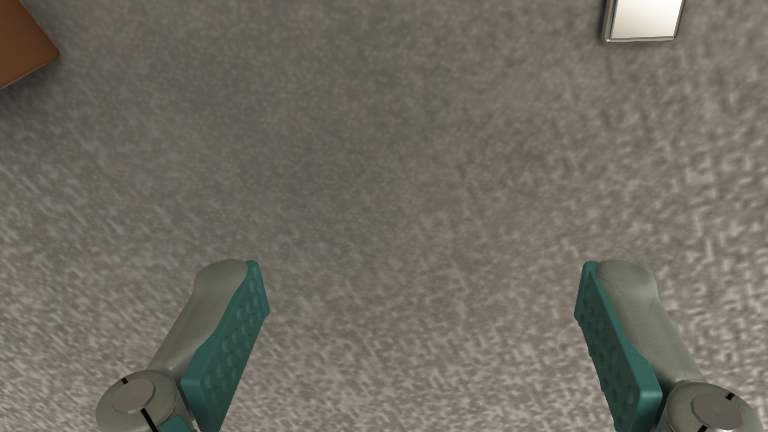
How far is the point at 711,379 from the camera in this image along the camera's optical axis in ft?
0.935

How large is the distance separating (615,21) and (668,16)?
0.017 meters

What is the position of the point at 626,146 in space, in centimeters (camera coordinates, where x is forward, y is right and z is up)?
(21.3, 9.8, 2.8)

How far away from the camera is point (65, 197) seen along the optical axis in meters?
0.251

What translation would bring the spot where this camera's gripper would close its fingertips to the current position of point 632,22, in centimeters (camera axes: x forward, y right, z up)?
(6.1, 7.8, 8.2)

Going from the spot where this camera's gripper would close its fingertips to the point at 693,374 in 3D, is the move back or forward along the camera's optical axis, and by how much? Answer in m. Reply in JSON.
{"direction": "back", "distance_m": 0.033}

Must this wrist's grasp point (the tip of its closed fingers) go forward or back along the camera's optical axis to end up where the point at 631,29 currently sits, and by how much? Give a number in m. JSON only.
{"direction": "forward", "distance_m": 0.063}

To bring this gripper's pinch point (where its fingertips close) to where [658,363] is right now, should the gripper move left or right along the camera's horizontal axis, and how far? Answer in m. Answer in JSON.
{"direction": "right", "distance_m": 0.038}

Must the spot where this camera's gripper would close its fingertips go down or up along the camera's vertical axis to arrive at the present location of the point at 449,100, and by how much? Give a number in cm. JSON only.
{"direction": "up", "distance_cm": 6.1}

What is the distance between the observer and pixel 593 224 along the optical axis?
235 millimetres

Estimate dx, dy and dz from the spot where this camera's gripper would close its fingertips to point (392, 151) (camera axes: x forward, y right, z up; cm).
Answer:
(10.4, -0.4, 4.3)

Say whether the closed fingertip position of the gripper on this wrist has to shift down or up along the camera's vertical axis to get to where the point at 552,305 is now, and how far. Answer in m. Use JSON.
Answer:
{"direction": "down", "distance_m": 0.030}

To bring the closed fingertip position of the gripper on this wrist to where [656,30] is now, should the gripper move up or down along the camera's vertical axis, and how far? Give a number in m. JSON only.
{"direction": "up", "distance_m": 0.080}

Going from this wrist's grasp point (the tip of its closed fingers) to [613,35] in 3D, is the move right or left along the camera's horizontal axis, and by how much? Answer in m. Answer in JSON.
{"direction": "right", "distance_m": 0.073}

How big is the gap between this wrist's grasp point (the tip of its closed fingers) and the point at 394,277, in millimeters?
144

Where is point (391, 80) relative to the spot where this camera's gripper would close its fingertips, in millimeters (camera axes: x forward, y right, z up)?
(86, -5, 68)

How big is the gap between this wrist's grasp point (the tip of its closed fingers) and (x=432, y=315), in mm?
162

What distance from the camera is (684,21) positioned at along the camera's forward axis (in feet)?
0.605
